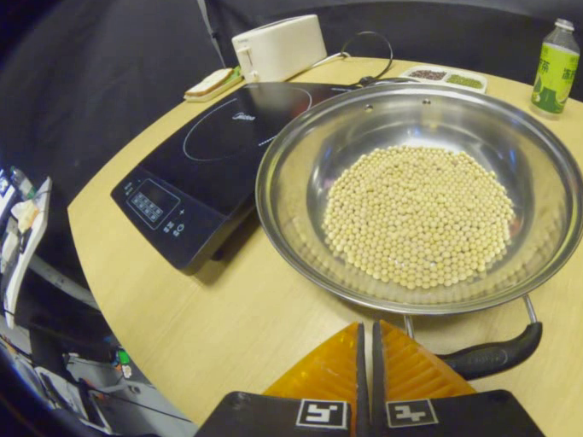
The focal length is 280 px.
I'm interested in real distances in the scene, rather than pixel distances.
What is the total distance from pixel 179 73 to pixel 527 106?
103.1 centimetres

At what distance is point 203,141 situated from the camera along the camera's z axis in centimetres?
34.5

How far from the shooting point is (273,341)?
0.672ft

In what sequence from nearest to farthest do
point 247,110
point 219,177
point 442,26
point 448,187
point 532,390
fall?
point 532,390, point 448,187, point 219,177, point 247,110, point 442,26

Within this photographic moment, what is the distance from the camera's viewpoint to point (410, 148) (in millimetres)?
264

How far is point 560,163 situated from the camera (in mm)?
141

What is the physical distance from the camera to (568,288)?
131mm

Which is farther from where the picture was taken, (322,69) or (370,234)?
(322,69)

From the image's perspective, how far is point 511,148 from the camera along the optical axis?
0.634 ft

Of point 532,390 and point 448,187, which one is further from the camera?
point 448,187

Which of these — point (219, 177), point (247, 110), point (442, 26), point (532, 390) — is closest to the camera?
point (532, 390)

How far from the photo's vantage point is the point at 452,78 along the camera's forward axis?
1.263 ft

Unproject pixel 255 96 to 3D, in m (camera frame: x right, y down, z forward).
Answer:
(-0.069, -0.220, 0.401)

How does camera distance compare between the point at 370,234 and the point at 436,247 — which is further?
the point at 370,234

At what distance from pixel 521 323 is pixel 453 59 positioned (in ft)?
2.229

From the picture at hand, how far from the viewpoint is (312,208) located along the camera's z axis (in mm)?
247

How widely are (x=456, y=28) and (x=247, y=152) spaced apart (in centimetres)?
60.2

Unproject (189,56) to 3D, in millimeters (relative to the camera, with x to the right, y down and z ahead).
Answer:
(-425, -652, 791)

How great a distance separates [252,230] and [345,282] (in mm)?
135

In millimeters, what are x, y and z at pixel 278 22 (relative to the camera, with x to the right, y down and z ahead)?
(-79, -561, 531)

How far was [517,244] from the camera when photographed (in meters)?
0.161

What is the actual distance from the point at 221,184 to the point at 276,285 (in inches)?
4.86

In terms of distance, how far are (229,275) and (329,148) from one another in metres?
0.175
